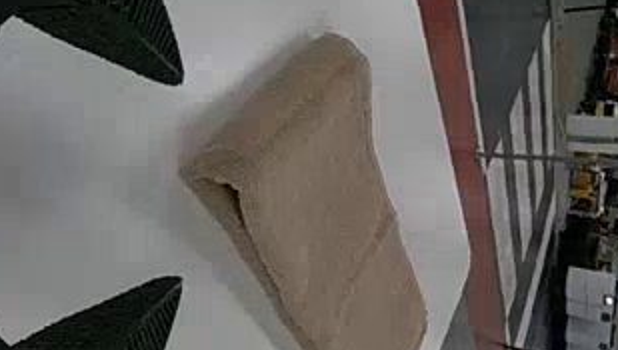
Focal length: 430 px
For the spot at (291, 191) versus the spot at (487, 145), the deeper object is the spot at (487, 145).
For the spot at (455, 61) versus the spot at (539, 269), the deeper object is the spot at (539, 269).
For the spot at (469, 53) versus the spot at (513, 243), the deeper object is the spot at (513, 243).
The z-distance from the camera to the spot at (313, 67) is 0.32 meters.
